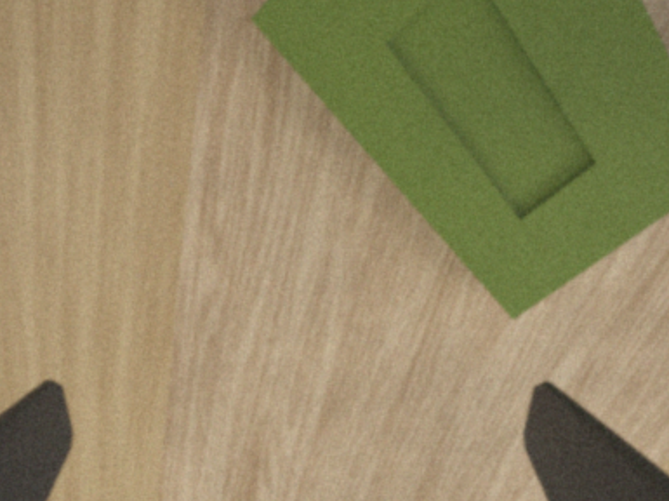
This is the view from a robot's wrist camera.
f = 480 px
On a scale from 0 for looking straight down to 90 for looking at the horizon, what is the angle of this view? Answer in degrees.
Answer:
26°
